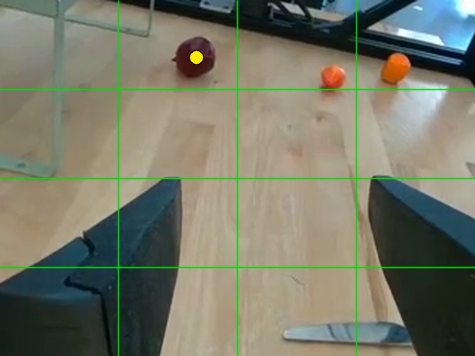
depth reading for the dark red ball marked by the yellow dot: 53.7 centimeters
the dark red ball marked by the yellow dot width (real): 4.7 centimeters
